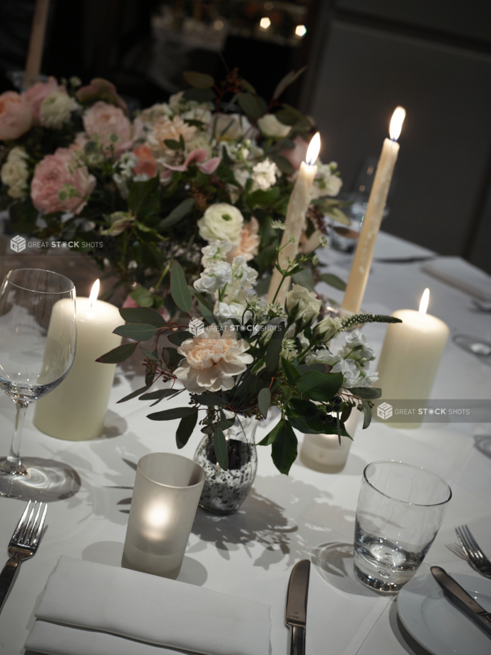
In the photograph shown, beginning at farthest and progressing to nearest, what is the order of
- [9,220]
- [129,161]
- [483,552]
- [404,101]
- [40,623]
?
[404,101] > [9,220] > [129,161] > [483,552] > [40,623]

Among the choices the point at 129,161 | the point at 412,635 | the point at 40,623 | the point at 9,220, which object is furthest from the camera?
the point at 9,220

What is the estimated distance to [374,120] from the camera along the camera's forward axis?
137 inches

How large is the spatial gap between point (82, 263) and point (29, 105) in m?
0.35

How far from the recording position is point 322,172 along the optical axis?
112 centimetres

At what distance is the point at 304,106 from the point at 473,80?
0.96 meters

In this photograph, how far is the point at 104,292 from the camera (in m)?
1.21

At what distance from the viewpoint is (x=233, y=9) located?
560cm

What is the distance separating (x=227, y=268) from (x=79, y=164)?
1.60 feet

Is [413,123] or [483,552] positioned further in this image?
[413,123]

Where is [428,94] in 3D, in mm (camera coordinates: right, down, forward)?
(1053, -1343, 3438)

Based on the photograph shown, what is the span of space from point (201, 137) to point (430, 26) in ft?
9.57

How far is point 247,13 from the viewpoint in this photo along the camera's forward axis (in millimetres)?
5590

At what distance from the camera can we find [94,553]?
0.60 meters

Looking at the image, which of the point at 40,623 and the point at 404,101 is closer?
the point at 40,623

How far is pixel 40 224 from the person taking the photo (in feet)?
3.54

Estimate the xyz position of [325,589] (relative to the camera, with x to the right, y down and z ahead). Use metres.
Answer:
(0.09, 0.28, 0.64)

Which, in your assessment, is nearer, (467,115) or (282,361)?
(282,361)

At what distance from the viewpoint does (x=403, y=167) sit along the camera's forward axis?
11.8 ft

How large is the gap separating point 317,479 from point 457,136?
3.21 m

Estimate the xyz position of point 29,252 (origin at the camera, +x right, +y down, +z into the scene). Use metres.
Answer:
(-0.46, -0.16, 1.27)

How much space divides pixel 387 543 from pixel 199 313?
0.52 m

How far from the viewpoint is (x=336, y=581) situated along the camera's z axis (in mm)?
652
